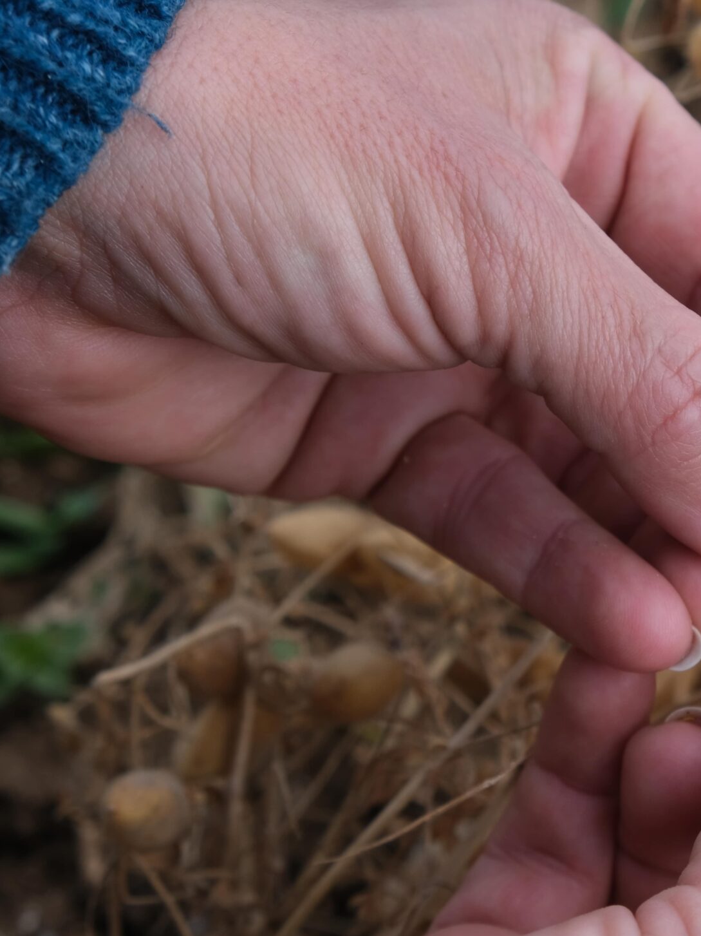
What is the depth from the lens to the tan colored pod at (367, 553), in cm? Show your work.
Edges: (266, 523), (467, 586)
Real span across the line of sight ≈ 3.1 cm
Span in the image = √((467 - 266)² + (586 - 523)²) = 211 px
Focal length ≈ 3010 px
Distance = focal length × real span / span in the image = 3010 × 3.1 / 211 = 44.2 cm
